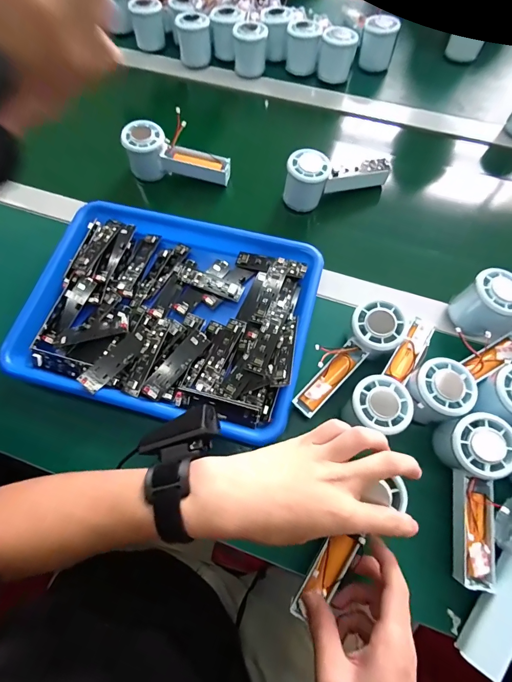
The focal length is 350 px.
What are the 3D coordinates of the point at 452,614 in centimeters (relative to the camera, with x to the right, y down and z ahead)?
(18.3, 25.4, 32.3)

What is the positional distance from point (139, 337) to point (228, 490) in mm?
223

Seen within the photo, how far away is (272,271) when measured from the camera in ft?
1.436

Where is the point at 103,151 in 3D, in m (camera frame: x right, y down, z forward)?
(-0.320, -0.398, 0.729)

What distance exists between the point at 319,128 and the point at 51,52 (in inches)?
23.67

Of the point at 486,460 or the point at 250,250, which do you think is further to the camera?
the point at 250,250

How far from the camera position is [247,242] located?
0.457 m

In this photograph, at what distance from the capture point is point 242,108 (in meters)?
0.689

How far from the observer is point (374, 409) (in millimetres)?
328

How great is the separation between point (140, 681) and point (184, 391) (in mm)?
245

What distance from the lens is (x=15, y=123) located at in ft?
0.682

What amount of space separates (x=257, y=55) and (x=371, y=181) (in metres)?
0.325

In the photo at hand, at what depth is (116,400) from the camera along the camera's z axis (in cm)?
37.6

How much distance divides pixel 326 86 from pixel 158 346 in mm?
555

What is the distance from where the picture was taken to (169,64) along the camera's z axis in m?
0.634

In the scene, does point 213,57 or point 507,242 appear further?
point 507,242

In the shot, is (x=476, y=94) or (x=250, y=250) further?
(x=476, y=94)

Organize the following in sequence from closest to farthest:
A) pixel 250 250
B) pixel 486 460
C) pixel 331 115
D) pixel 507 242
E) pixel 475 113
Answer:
1. pixel 486 460
2. pixel 250 250
3. pixel 475 113
4. pixel 331 115
5. pixel 507 242

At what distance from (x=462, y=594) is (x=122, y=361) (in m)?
0.414

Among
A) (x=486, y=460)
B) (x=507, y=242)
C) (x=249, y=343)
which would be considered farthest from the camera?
(x=507, y=242)

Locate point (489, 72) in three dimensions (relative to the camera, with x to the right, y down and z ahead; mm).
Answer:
(410, -473, 612)

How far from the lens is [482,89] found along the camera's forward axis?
61.2cm

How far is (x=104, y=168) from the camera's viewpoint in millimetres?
752
